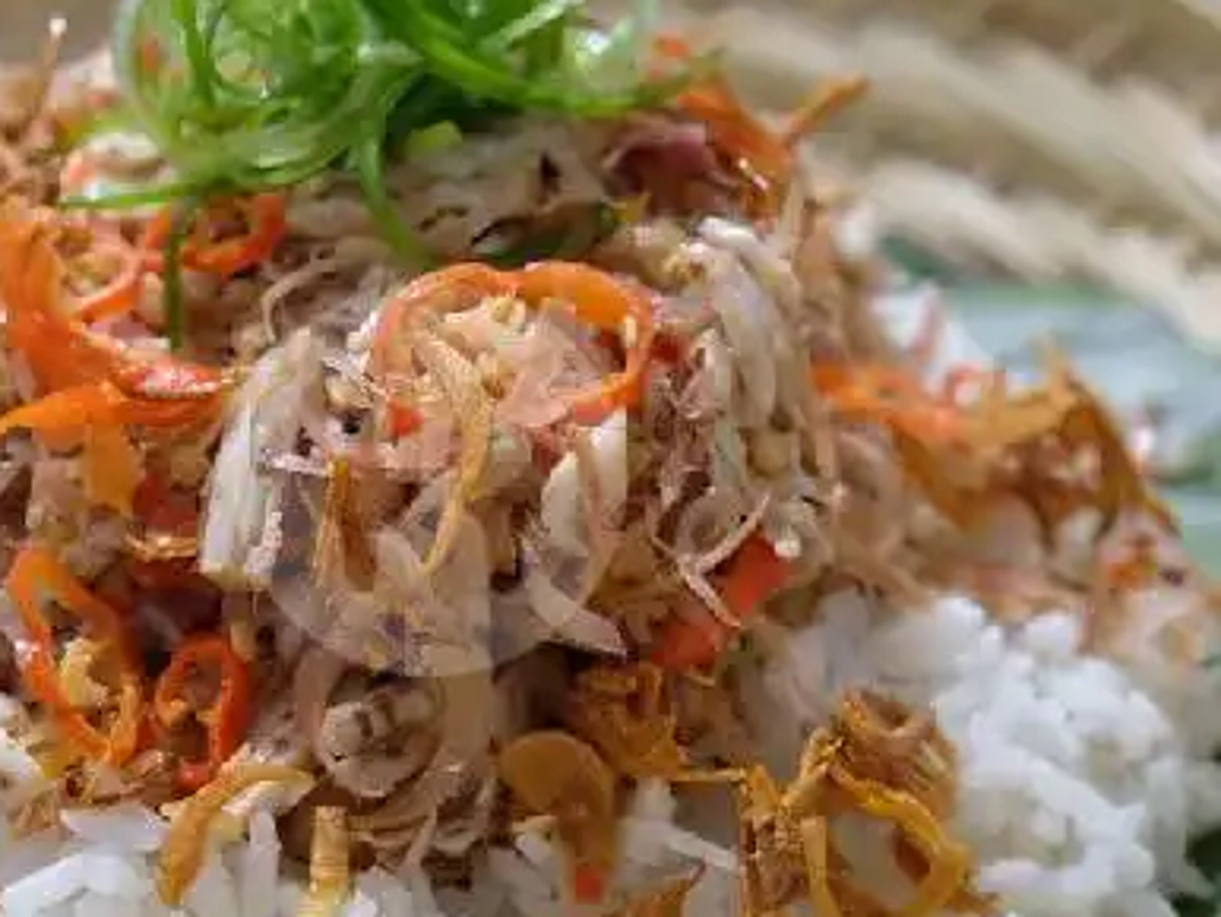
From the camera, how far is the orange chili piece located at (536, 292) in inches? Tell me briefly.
The camera is 13.6 inches from the orange chili piece located at (536, 292).
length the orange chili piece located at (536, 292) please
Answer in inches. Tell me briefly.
Around 1.0 inches, longest side.
